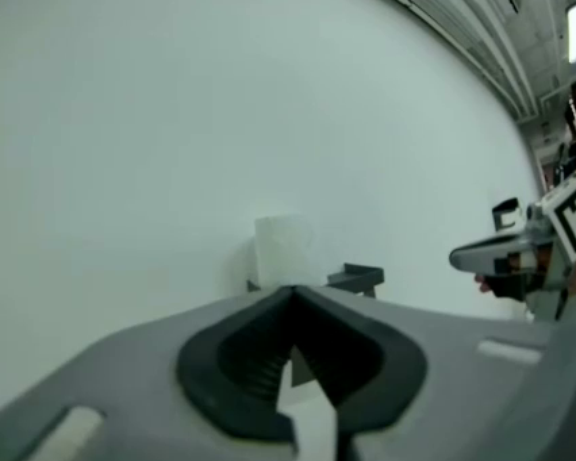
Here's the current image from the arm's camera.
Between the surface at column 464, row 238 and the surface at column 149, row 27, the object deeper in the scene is the surface at column 464, row 238.
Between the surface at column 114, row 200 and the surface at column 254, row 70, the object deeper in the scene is the surface at column 254, row 70.
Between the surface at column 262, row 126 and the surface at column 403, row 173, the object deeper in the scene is the surface at column 403, row 173.
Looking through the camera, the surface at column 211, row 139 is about 33.2 cm away.
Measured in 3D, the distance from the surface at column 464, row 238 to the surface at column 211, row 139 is 91.3 cm.
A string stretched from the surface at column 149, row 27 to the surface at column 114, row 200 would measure 42.5 cm.
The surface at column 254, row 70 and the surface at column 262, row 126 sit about 15.6 cm from each other.
